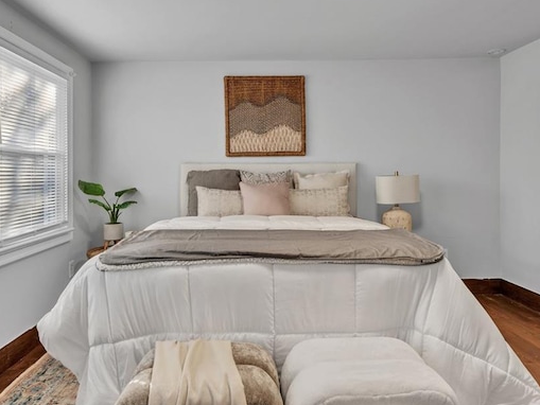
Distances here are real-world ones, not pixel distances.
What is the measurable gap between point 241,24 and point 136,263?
2.06 m

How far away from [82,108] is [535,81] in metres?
4.18

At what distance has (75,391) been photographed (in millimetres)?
2069

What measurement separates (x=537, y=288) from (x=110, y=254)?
3552mm

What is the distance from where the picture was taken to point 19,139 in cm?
267

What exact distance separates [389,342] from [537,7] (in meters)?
2.65

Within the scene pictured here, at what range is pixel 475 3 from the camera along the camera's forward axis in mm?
2610

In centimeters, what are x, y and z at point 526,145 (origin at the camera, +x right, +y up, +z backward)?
(237, 52, -352)

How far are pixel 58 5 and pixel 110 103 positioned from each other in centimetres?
135

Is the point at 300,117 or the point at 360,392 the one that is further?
the point at 300,117

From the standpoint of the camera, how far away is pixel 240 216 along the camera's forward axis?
3.07 meters

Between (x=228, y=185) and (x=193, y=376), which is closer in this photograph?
(x=193, y=376)

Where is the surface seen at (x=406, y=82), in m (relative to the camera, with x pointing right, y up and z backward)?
(1.40, 1.24, -3.89)

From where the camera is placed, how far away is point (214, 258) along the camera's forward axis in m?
1.79

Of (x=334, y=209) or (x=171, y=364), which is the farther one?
(x=334, y=209)

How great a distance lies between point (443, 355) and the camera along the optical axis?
169 cm

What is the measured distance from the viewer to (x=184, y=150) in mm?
3892

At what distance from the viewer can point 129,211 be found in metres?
3.91

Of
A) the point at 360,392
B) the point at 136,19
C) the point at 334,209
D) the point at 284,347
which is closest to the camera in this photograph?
the point at 360,392

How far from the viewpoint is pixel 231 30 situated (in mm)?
3026

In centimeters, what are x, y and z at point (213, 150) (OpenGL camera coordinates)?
(-58, 54, -390)

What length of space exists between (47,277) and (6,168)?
3.01 ft

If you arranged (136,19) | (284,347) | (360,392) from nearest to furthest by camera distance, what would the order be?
1. (360,392)
2. (284,347)
3. (136,19)
